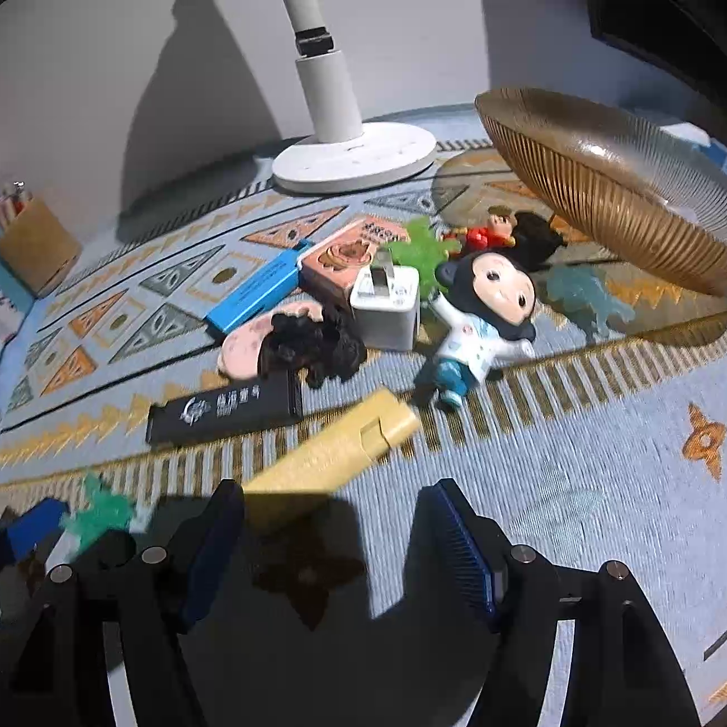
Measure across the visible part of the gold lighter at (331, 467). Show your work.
Physical span ≈ 2.1 cm
Edges: (311, 439), (343, 485)
Apparent span = √((343 − 311)² + (485 − 439)²) = 56 px
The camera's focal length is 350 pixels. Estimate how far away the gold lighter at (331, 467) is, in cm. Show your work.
Distance = focal length × physical span ÷ apparent span = 350 × 2.1 ÷ 56 = 13.1 cm
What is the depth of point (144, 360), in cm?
19.8
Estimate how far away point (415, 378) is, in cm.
14.7
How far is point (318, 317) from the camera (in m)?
0.163
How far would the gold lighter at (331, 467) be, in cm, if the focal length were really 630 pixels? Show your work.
Distance = focal length × physical span ÷ apparent span = 630 × 2.1 ÷ 56 = 23.6 cm
